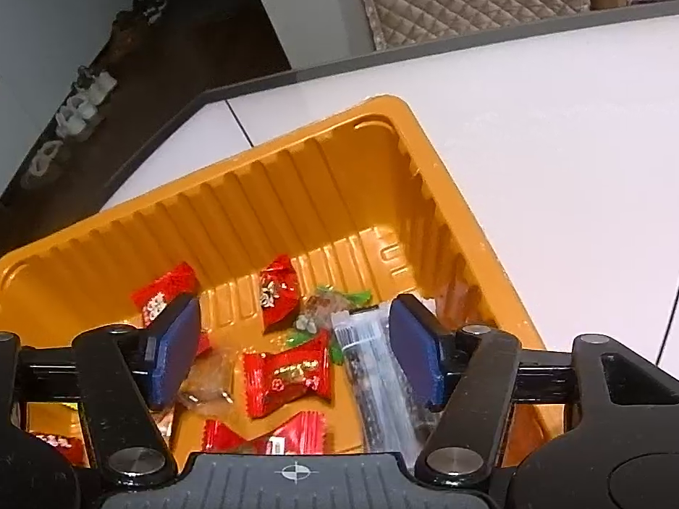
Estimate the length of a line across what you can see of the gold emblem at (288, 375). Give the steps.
Actual size ≈ 2.3 cm
Edge pixels: (272, 381), (319, 366)
Size in pixels = √((319 − 272)² + (381 − 366)²) = 49 px
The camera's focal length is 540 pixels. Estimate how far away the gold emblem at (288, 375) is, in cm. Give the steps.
Distance = focal length × actual size ÷ size in pixels = 540 × 2.3 ÷ 49 = 25.3 cm
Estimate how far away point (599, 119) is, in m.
0.305
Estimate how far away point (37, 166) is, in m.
2.055
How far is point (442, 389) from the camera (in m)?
0.091
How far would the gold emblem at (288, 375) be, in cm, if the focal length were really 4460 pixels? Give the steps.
Distance = focal length × actual size ÷ size in pixels = 4460 × 2.3 ÷ 49 = 209.3 cm
